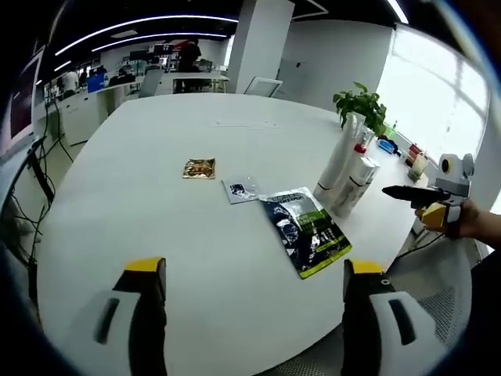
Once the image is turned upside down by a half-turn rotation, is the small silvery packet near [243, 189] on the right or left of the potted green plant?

Right.

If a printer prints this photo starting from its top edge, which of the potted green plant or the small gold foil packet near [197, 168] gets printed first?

The potted green plant.

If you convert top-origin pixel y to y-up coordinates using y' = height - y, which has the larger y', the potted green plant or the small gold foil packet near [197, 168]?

The potted green plant.

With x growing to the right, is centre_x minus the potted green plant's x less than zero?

Yes.

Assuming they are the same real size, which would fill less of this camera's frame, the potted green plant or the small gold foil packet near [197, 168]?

The potted green plant.

